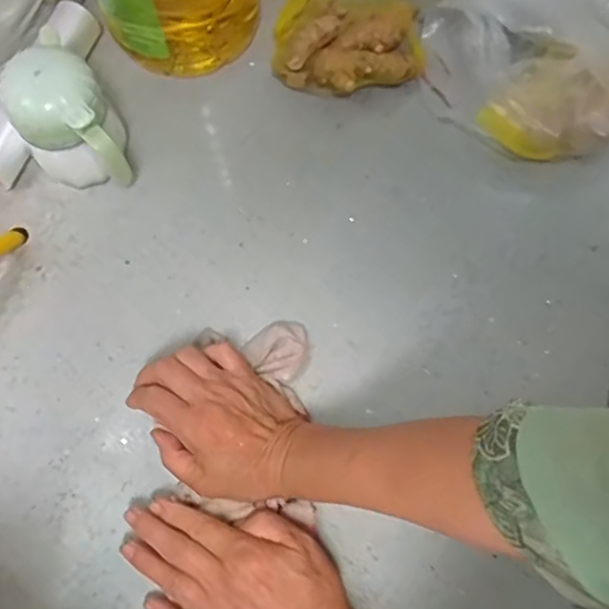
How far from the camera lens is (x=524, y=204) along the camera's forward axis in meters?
0.55

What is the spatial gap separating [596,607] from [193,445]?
0.876 ft

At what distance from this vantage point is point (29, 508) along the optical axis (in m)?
0.48

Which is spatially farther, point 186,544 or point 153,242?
point 153,242

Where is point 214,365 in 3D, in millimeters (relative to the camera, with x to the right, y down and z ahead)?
(-71, 48, 475)

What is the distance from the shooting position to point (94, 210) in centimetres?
57.0

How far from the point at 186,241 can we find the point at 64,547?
0.27 m

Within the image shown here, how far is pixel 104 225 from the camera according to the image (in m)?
0.56

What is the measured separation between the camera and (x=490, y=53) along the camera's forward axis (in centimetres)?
57.3

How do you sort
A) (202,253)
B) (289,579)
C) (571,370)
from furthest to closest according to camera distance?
(202,253), (571,370), (289,579)

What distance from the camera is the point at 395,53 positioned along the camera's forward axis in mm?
586

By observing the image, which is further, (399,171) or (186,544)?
(399,171)

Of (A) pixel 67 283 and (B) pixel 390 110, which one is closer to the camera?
(A) pixel 67 283

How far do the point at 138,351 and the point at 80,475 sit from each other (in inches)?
4.34

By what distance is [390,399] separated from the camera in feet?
1.66

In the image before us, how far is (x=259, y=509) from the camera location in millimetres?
454

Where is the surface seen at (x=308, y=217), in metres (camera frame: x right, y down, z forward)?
(0.003, -0.083, 0.569)

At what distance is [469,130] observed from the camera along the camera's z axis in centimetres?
57.9

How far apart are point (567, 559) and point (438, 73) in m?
0.48

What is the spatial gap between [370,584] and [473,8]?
513mm

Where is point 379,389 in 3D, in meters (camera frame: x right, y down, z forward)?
(0.063, 0.072, 0.510)

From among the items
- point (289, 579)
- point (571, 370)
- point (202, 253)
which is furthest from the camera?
point (202, 253)

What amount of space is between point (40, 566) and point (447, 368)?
0.36 meters
